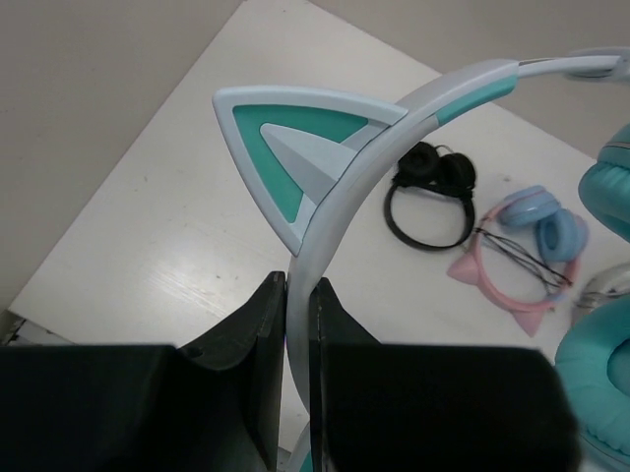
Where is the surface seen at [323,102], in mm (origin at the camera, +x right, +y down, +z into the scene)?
(2, -38, 108)

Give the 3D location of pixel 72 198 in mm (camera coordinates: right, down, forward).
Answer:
(-320, -55, 506)

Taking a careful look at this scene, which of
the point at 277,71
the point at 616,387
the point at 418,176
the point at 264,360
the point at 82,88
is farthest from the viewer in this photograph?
the point at 277,71

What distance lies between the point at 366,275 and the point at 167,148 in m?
0.360

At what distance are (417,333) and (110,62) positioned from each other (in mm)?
542

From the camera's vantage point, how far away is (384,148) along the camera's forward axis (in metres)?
0.111

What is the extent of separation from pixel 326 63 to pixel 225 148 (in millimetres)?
248

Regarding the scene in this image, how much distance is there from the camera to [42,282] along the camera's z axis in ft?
1.663

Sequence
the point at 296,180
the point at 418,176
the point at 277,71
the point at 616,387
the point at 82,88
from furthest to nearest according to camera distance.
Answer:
1. the point at 277,71
2. the point at 418,176
3. the point at 82,88
4. the point at 616,387
5. the point at 296,180

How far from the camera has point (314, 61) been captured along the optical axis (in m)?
0.683

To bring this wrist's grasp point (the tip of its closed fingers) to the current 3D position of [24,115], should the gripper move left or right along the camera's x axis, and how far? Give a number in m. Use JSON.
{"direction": "left", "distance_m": 0.273}

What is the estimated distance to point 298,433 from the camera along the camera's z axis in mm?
514

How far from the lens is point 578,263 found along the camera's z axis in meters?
0.615

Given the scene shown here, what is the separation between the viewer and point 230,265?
559 millimetres

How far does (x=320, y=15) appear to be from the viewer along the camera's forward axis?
714mm

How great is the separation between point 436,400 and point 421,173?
608 mm

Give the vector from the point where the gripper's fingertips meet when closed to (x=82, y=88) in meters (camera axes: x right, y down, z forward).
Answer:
(-0.251, -0.183, 0.273)

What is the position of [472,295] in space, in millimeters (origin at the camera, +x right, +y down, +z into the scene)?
(250, 89, 613)

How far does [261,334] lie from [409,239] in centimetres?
53.8

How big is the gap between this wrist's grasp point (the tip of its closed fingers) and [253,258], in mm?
426

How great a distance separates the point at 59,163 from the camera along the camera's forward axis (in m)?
0.448

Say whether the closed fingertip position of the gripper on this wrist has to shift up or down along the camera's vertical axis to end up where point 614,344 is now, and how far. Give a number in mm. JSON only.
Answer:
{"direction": "down", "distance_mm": 29}

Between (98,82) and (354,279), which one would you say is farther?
(354,279)

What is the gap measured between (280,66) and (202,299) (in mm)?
416

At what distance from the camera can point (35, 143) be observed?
0.397 meters

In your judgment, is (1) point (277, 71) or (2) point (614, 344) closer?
(2) point (614, 344)
